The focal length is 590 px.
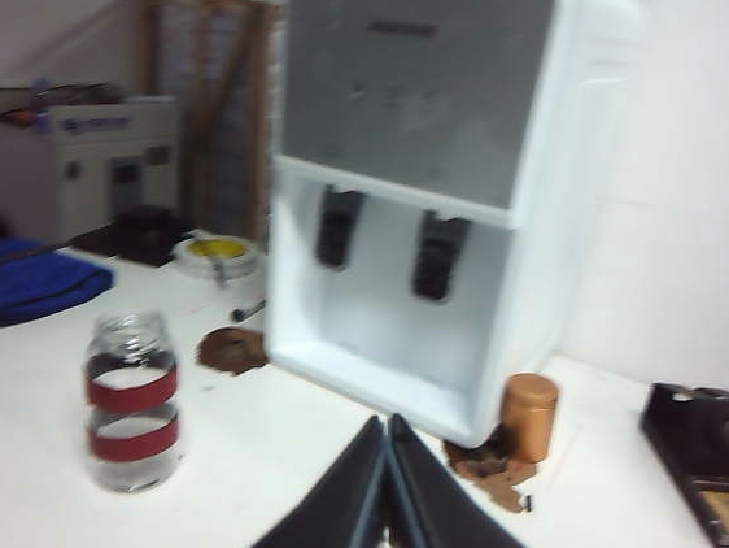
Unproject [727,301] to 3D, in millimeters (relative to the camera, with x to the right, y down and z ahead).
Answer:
(376, 29, 608)

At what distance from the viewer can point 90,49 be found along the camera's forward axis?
7.418ft

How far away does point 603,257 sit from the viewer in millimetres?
658

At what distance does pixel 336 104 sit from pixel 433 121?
3.47 inches

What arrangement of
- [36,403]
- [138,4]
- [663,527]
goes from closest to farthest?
[663,527] → [36,403] → [138,4]

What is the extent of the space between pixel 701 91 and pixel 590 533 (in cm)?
42.0

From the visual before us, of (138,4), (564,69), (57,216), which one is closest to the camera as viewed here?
(564,69)

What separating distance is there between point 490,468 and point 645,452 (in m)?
0.159

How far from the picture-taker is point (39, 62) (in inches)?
83.44

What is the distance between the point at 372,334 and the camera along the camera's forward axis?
0.605 m

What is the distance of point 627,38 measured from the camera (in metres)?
0.513

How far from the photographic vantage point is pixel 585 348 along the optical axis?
27.52 inches

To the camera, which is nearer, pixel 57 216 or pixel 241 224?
pixel 57 216

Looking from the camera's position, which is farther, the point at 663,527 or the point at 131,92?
the point at 131,92

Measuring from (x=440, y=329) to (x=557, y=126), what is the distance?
221mm

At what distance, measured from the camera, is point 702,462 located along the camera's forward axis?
507mm

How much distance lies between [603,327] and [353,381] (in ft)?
1.011

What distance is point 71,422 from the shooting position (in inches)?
20.07

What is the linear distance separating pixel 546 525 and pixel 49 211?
6.297 feet

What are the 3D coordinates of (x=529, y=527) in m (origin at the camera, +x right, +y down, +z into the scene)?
(0.127, 0.195, 0.452)

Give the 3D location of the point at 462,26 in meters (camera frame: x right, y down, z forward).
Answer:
(0.068, -0.172, 0.413)

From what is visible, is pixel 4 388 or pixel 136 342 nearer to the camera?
pixel 136 342

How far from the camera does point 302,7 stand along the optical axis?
1.556 ft
